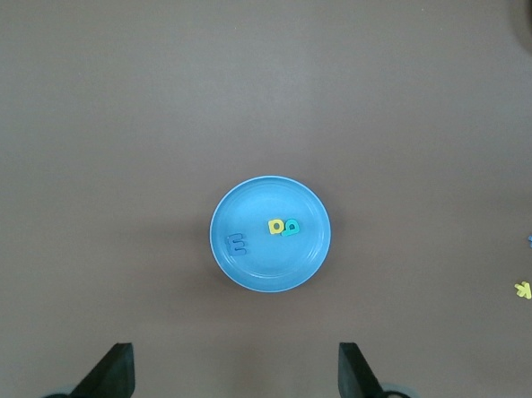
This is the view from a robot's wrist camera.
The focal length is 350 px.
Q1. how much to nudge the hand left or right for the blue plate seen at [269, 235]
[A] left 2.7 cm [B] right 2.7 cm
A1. [B] right 2.7 cm

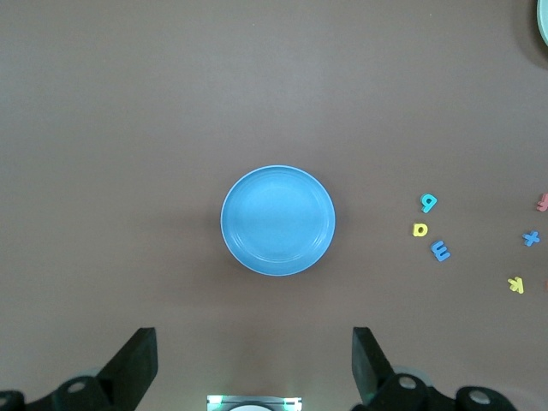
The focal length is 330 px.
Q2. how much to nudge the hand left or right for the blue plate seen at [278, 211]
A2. right 1.3 cm

